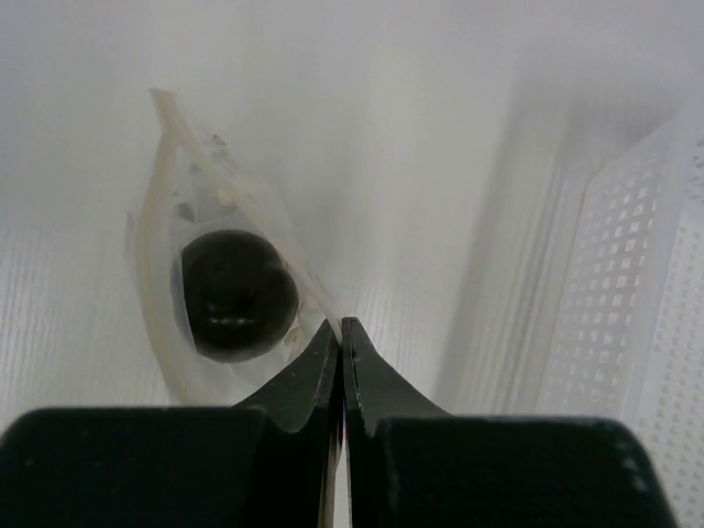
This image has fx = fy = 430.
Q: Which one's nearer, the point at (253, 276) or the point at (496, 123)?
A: the point at (253, 276)
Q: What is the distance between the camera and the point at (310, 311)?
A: 25.9 cm
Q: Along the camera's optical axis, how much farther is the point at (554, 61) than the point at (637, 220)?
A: 9.0 cm
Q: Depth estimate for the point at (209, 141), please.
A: 25.1 cm
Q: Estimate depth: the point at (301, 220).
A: 26.4 cm
